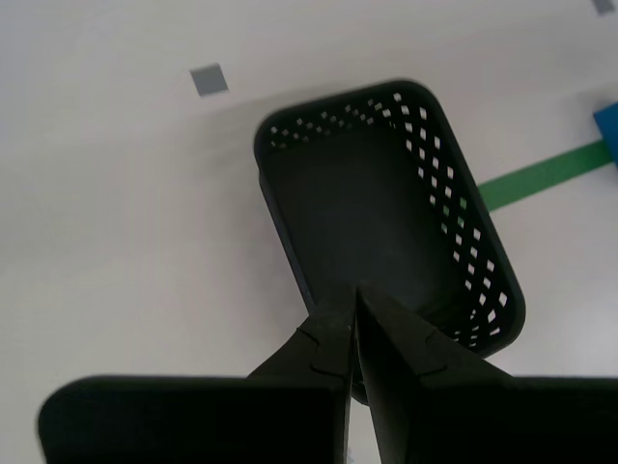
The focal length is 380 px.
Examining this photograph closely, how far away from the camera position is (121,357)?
0.25 m

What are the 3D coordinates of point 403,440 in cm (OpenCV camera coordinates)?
(1.5, 3.5, 6.5)

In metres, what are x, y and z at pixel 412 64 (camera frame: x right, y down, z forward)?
(0.083, -0.147, 0.324)

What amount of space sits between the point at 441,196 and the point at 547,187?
4.72 inches

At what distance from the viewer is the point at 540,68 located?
352mm

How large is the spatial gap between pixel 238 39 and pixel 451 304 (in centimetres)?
26.3

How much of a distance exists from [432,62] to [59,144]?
299 mm

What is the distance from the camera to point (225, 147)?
28.1cm

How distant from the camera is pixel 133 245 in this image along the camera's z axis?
0.26 metres

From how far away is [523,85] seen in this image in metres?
0.34

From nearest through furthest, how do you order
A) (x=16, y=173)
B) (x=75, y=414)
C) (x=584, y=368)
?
1. (x=75, y=414)
2. (x=16, y=173)
3. (x=584, y=368)

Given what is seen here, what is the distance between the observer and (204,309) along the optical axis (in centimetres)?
26.1

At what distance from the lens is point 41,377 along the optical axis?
0.24 meters

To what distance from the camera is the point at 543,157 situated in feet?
1.10

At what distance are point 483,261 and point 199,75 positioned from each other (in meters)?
0.25

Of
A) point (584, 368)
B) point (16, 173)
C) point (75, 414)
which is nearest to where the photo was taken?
point (75, 414)

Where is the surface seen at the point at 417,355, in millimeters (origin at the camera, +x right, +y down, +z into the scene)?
(17, 20, 63)

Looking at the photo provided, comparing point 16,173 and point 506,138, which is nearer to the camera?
point 16,173

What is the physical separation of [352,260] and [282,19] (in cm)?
20.0

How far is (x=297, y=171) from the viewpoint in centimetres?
28.7

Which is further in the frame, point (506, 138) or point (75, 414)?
point (506, 138)

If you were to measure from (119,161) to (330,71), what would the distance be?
6.92 inches

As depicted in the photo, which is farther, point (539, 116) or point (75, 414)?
point (539, 116)
